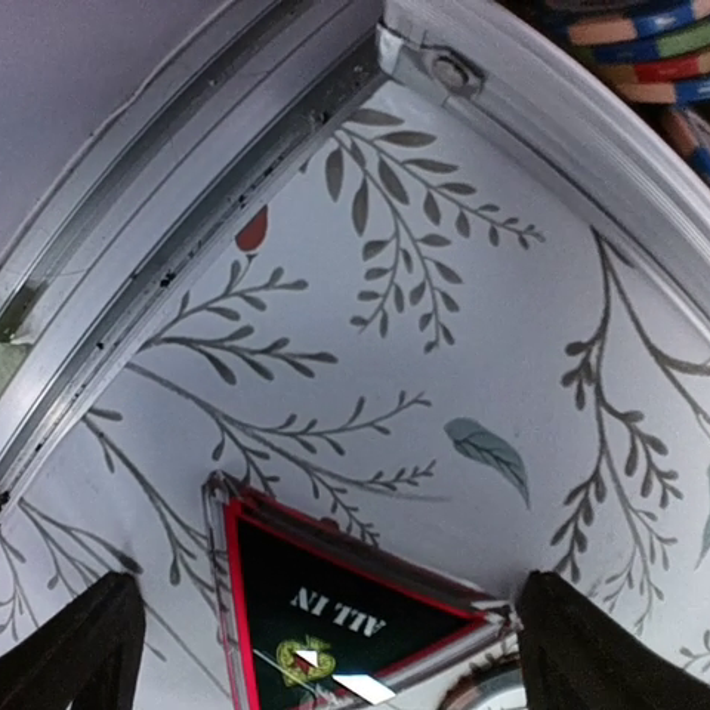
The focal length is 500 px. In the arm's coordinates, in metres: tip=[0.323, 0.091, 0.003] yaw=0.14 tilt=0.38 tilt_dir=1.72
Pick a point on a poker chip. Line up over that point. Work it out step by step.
Poker chip: pixel (698, 144)
Going straight down, the gripper lands at: (330, 603)
Offset right in the picture ~ 0.059 m
Offset up in the picture ~ 0.086 m
Picture right, in the arm's axes = (cos(yaw), sin(yaw)) = (cos(0.14), sin(0.14)) = (0.990, 0.140)
Picture up, in the arm's axes = (-sin(yaw), cos(yaw)) = (-0.140, 0.990)
Move = offset right * picture right + offset up * picture up = 0.059 * (0.990, 0.140) + 0.086 * (-0.140, 0.990) = (0.046, 0.093) m
Goal = tip + move = (0.323, 0.091) + (0.046, 0.093) = (0.369, 0.184) m
Distance to move = sqrt(0.046**2 + 0.093**2) = 0.104 m
Lined up before the move (within 0.02 m)? 0.104 >= 0.02, so no
